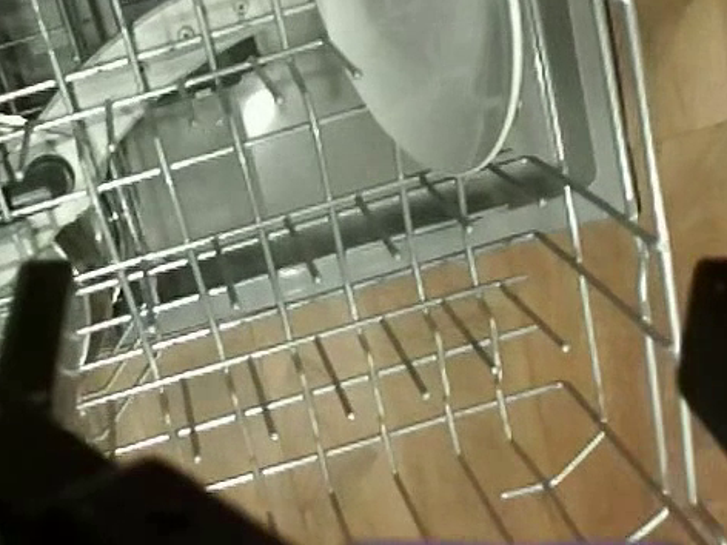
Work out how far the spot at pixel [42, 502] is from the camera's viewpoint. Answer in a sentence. The camera is separated from the spot at pixel [42, 502] by 9.3 centimetres.
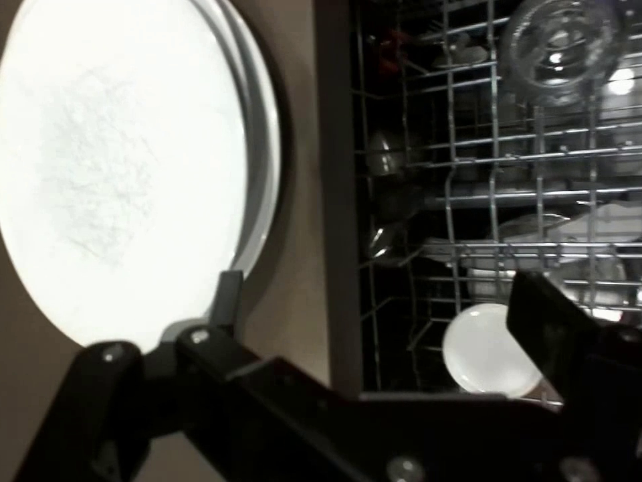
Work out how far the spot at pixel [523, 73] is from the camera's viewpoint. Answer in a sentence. The camera is separated from the spot at pixel [523, 73] by 35.0 centimetres.
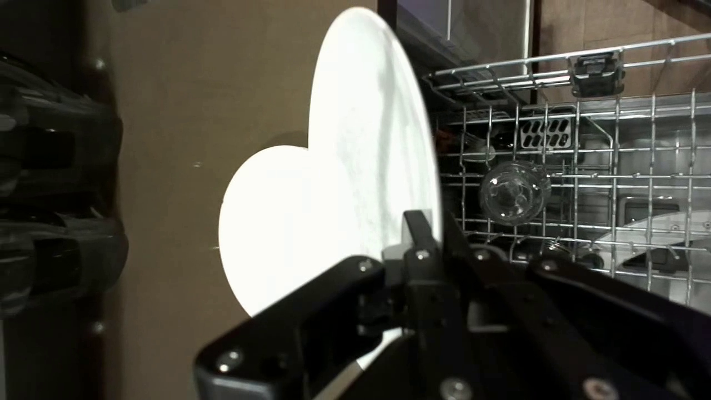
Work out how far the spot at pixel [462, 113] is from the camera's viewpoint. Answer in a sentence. The camera is separated from the spot at pixel [462, 113] by 68.9 centimetres.
